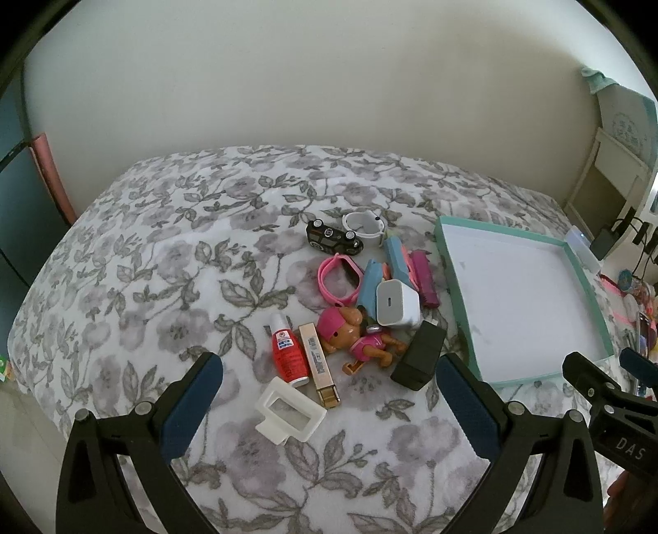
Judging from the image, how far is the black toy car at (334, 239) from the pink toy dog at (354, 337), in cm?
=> They're about 12.4 centimetres apart.
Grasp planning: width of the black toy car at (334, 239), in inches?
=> Around 1.2 inches across.
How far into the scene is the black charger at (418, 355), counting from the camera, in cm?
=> I'd say 19.1 centimetres.
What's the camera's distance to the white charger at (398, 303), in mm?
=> Estimated at 217 millimetres.
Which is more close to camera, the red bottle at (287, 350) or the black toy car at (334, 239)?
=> the red bottle
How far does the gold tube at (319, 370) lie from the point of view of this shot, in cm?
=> 20.5 centimetres, roughly.
